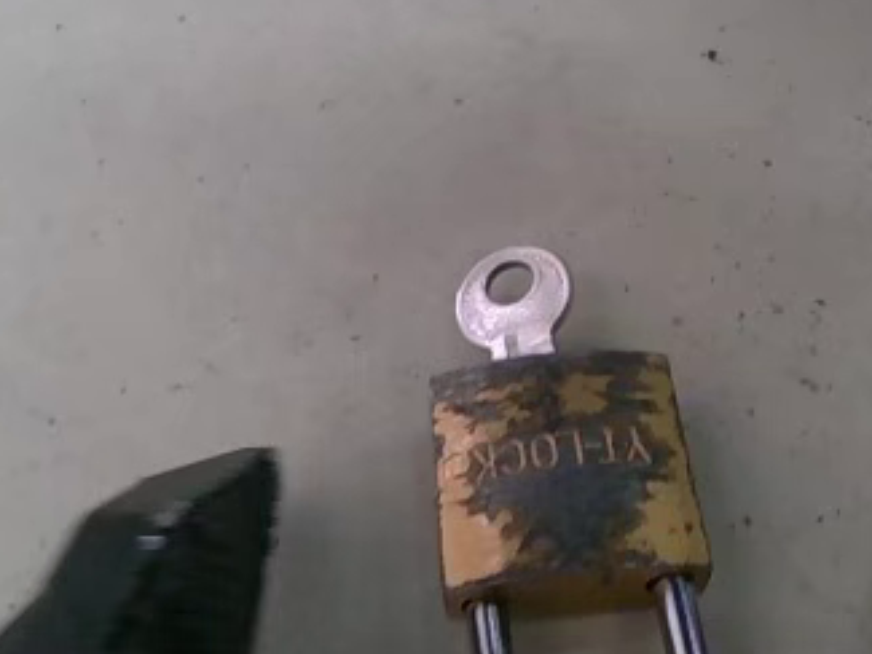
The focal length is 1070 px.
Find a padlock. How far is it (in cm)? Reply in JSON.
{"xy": [564, 473], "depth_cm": 9.3}
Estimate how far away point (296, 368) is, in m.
0.113
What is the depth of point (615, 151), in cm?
12.5
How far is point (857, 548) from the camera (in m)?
0.100
